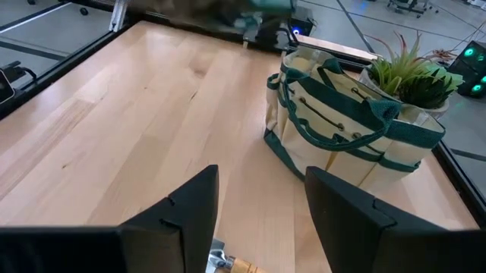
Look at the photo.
**I need to center on the bag at (x=342, y=130). Shift left or right?**
right

**Ignoring left-right and up-down, how far ahead of the fingers along the gripper's pointing direction is the bag at (x=342, y=130) in millimeters? A rough figure will do.**
~164 millimetres

